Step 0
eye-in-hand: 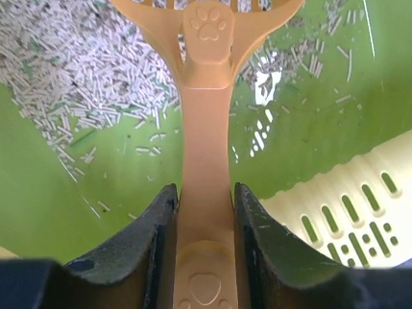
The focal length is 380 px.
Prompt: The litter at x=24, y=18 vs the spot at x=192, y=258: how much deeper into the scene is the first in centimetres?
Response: 9.5

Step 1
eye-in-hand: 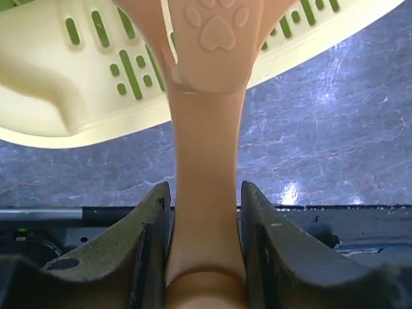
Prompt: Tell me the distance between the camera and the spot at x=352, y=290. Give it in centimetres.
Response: 4.3

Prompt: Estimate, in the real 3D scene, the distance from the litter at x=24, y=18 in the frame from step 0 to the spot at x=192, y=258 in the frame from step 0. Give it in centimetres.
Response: 17.8

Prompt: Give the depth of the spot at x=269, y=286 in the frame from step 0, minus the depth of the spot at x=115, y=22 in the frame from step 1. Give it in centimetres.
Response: -10.2

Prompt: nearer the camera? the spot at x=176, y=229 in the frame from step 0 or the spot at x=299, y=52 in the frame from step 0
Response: spot at x=176, y=229 in the frame from step 0

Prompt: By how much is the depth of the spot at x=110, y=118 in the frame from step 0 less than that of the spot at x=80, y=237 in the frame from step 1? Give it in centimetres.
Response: 8.5

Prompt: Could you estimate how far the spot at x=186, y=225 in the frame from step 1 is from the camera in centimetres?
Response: 11.6

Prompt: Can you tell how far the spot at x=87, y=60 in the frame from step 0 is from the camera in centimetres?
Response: 22.8

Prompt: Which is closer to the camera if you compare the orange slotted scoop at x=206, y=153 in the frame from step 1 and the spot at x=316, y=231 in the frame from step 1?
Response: orange slotted scoop at x=206, y=153 in the frame from step 1

